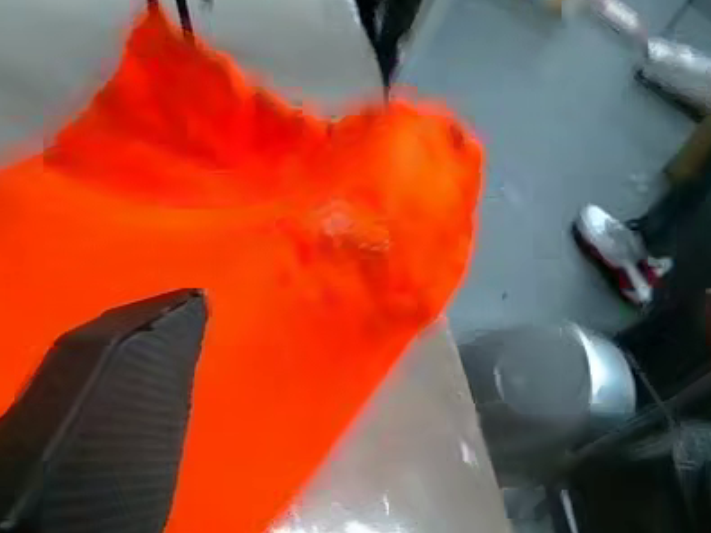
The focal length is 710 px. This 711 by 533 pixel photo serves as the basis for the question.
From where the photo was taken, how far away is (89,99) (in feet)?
0.829

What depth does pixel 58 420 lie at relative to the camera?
0.066m

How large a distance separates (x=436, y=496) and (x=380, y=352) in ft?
0.153

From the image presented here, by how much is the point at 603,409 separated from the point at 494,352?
0.070 meters

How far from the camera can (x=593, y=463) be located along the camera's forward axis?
365mm

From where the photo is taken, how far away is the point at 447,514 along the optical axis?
19.7cm

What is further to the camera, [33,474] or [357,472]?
[357,472]

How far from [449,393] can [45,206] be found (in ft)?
0.445

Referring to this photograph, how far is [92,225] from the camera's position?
215mm

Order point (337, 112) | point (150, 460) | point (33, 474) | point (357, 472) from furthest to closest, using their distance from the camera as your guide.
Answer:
point (337, 112) > point (357, 472) > point (150, 460) > point (33, 474)

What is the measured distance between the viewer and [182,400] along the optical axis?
0.308 feet

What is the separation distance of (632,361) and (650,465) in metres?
0.125

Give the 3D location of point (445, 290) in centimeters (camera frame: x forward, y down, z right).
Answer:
(23.0, 0.8, 2.9)

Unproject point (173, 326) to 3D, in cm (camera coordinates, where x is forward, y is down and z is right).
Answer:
(9.1, 0.8, -2.3)

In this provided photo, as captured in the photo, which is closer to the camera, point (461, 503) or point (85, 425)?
point (85, 425)

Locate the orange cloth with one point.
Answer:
[83, 240]

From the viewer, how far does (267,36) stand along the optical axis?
31.5 centimetres

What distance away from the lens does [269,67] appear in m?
0.302
